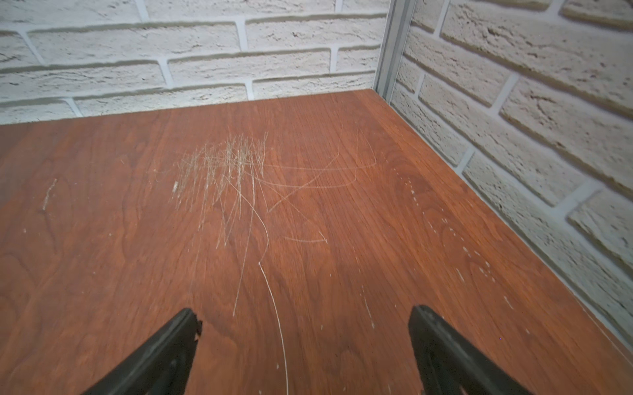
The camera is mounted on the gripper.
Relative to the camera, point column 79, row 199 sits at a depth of 25.0cm.
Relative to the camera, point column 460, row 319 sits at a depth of 17.3cm.
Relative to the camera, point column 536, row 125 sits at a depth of 22.5cm.
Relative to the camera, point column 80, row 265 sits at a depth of 19.8cm.
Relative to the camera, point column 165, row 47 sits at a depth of 39.0cm.
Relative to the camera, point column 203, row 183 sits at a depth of 27.0cm.
